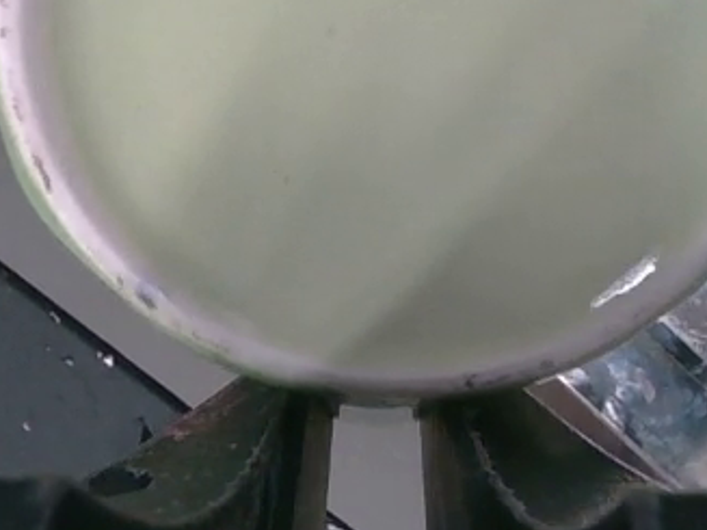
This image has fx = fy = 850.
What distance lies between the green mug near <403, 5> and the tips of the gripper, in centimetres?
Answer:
Approx. 8.4 centimetres.
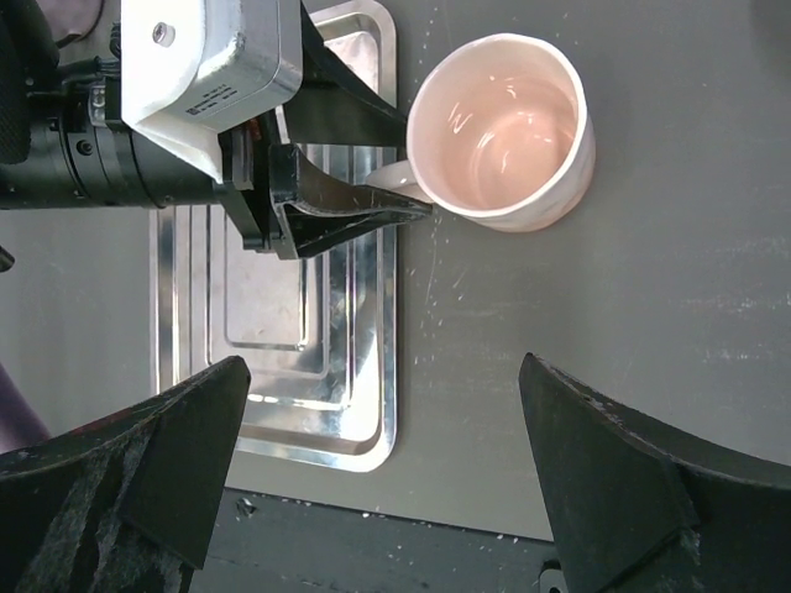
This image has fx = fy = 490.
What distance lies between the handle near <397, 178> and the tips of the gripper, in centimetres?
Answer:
Approx. 14.4 centimetres.
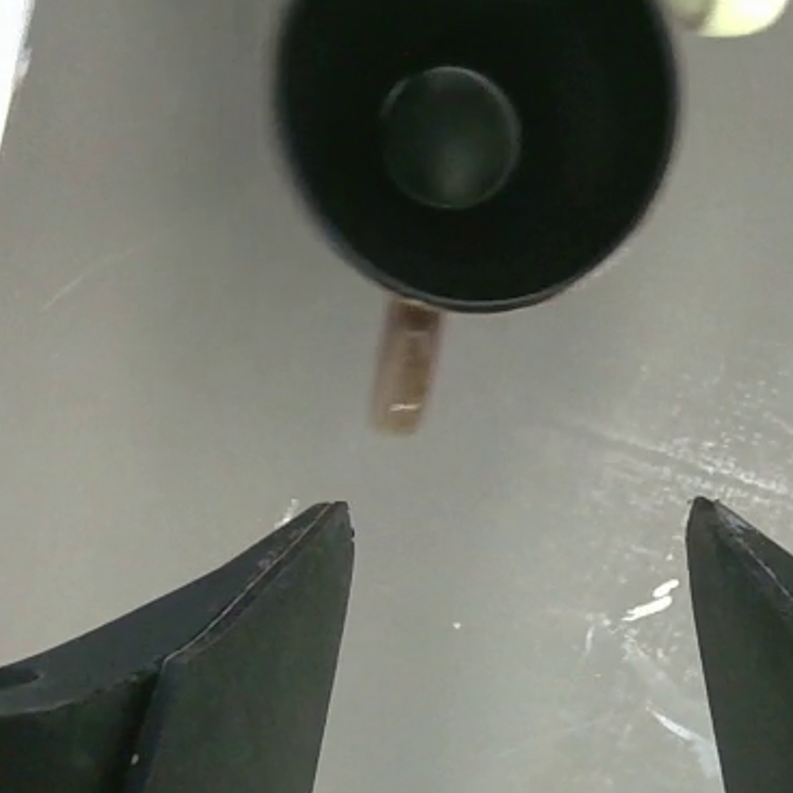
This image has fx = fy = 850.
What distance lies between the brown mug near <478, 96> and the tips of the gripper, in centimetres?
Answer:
Approx. 11.4 centimetres.
